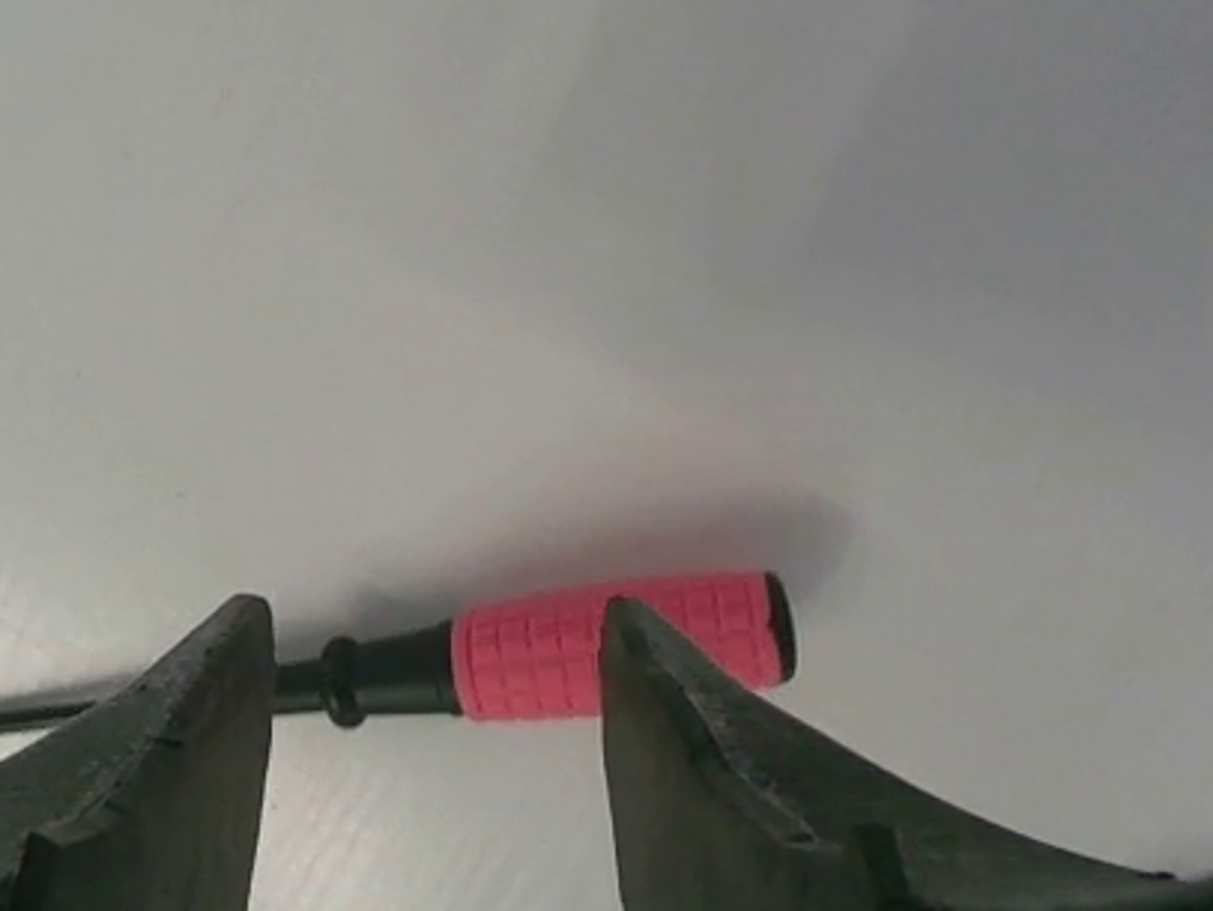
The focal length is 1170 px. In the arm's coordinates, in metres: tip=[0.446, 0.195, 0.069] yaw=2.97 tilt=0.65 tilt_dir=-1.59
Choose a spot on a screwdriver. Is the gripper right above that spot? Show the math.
Screwdriver: at (560, 652)
Where the gripper would land: (471, 501)
Offset right in the picture: about 0.017 m
Offset up in the picture: about -0.019 m
Picture right, in the arm's axes = (cos(yaw), sin(yaw)) = (cos(2.97), sin(2.97)) = (-0.985, 0.171)
Picture up, in the arm's axes = (-sin(yaw), cos(yaw)) = (-0.171, -0.985)
Move = offset right * picture right + offset up * picture up = 0.017 * (-0.985, 0.171) + (-0.019) * (-0.171, -0.985) = (-0.013, 0.022) m
New position = tip + move = (0.446, 0.195) + (-0.013, 0.022) = (0.433, 0.217) m
Length of the move = sqrt((-0.013)^2 + 0.022^2) = 0.026 m
Lined up (within 0.02 m)? 0.026 >= 0.02, so no
